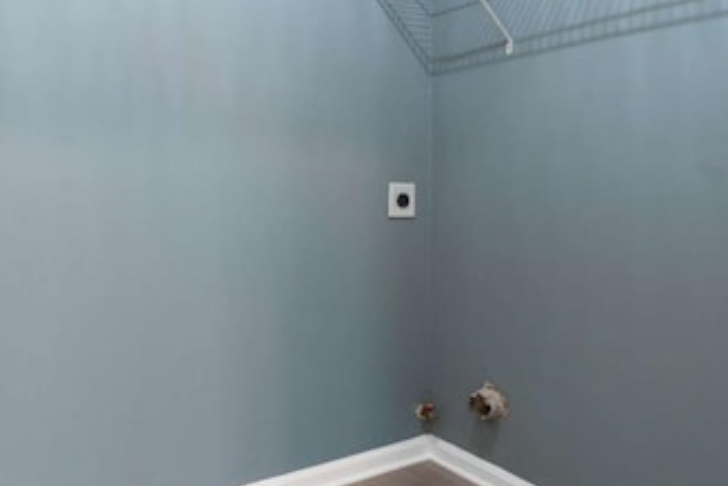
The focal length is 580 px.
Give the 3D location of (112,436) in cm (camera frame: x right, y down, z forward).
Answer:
(-71, 53, 166)

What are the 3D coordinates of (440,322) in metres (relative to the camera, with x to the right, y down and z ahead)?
(0.28, 0.29, 2.25)

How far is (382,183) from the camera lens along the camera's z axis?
6.96 feet

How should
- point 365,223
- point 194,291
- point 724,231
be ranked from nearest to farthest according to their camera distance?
point 724,231
point 194,291
point 365,223

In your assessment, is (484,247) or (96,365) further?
(484,247)

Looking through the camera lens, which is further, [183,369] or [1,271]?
[183,369]

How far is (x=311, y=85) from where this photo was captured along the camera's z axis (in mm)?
1919

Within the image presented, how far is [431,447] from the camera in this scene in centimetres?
231

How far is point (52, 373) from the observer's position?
5.13ft

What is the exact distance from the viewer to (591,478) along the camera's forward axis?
1.78 meters

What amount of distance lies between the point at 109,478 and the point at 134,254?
62 cm

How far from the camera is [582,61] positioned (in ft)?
5.55

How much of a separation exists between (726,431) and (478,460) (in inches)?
32.9

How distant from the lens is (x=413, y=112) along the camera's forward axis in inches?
85.9

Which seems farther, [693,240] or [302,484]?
[302,484]

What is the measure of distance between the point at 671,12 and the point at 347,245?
3.88 ft

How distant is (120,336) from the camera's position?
5.41 feet

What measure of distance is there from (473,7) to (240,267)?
1212 mm

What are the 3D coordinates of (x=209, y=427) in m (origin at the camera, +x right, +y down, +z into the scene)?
(-0.48, 0.55, 1.82)

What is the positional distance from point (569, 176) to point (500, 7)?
63cm

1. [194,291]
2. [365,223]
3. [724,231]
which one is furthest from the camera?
[365,223]

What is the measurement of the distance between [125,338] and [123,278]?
170 mm

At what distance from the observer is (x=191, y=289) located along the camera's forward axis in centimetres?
175
